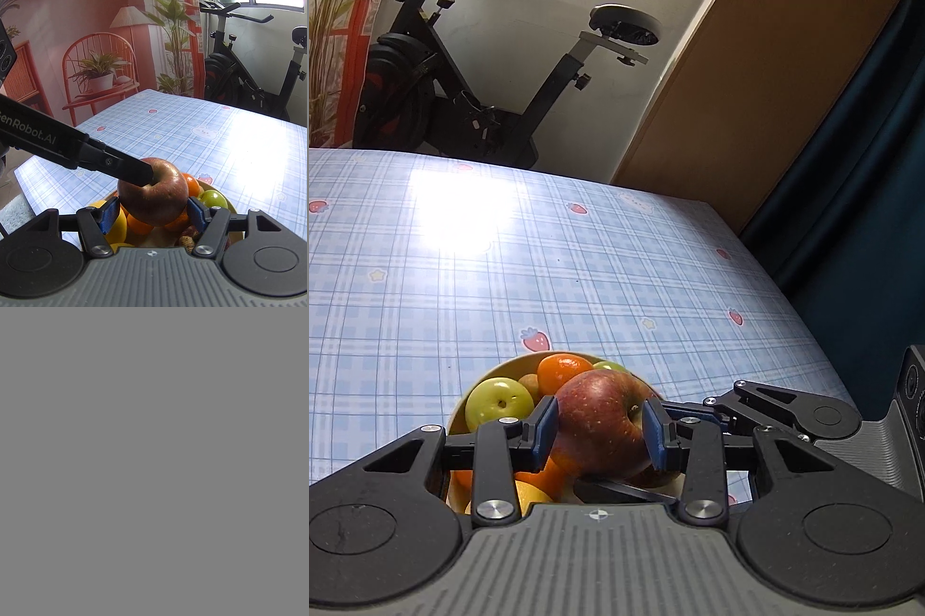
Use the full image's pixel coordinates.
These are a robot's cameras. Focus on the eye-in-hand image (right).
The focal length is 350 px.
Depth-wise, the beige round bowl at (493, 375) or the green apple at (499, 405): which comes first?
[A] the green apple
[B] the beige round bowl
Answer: [A]
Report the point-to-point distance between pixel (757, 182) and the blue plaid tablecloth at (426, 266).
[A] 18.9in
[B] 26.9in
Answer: [B]
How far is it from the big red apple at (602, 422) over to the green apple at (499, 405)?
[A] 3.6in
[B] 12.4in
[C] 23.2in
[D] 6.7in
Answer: [A]
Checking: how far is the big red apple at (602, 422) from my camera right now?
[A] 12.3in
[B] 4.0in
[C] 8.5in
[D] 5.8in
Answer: [D]
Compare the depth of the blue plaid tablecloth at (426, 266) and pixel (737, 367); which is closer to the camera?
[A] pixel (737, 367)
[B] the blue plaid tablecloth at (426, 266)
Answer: [B]
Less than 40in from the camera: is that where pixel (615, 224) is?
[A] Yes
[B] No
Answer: [A]
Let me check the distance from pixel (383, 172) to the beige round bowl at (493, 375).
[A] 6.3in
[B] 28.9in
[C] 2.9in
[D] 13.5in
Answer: [D]
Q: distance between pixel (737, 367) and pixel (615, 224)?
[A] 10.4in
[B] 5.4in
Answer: [A]
